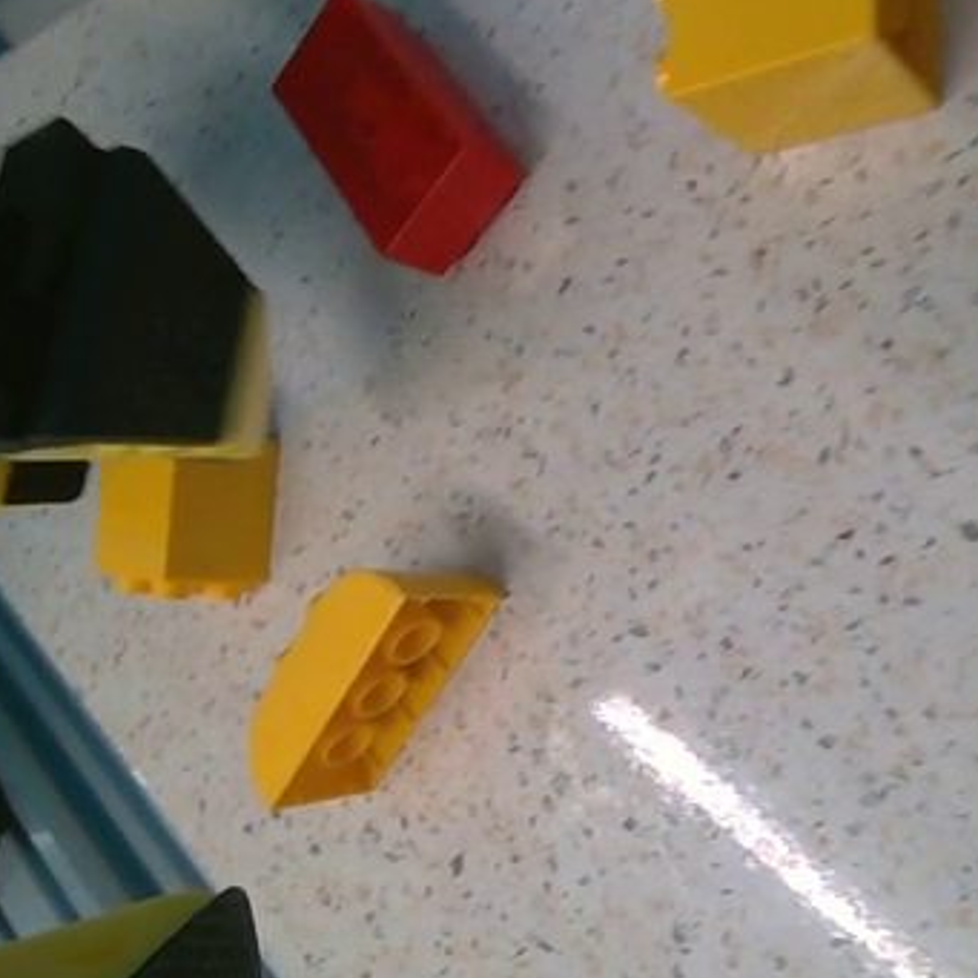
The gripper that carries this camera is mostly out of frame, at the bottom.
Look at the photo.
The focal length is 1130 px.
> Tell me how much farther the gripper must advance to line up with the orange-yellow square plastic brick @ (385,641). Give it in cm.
About 13.3 cm.
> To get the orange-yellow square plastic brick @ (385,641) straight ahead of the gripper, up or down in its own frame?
Shift down.
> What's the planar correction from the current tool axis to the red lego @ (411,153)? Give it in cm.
The gripper should go 4.5 cm to the left and 3.8 cm up.
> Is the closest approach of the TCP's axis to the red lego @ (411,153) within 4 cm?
no
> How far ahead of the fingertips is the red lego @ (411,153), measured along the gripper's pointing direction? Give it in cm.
18.5 cm ahead.
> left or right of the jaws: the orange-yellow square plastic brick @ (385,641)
The answer is left.
